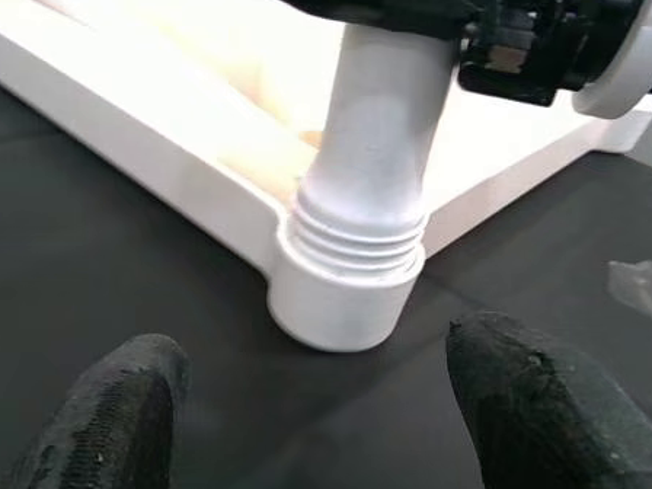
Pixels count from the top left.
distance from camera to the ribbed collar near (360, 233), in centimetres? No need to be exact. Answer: 20 cm, roughly.
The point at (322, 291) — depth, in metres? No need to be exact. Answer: 0.21 m from the camera.
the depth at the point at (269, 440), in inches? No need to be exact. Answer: Close to 7 in.
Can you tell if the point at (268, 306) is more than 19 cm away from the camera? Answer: yes
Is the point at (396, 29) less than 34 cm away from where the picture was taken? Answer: yes
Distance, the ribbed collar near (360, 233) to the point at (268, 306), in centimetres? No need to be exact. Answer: That's roughly 6 cm.
